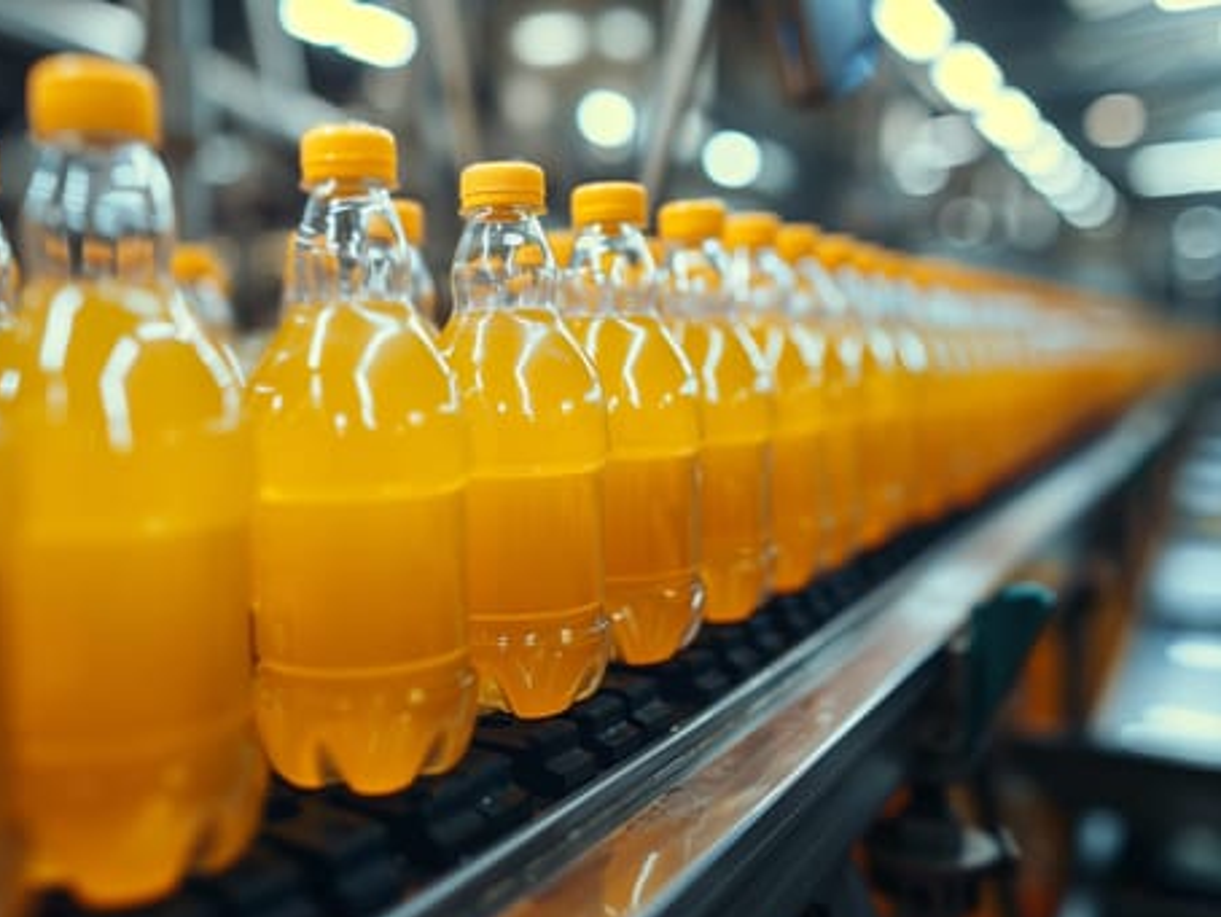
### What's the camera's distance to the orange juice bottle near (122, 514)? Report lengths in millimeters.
Approximately 399 millimeters.

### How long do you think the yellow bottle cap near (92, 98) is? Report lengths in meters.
Approximately 0.033 meters.

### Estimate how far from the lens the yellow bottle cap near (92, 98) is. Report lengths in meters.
Approximately 0.392 meters.

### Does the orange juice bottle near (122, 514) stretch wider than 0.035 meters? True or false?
True.

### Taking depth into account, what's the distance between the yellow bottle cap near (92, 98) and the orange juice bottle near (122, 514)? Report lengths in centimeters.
Approximately 10.0 centimeters.

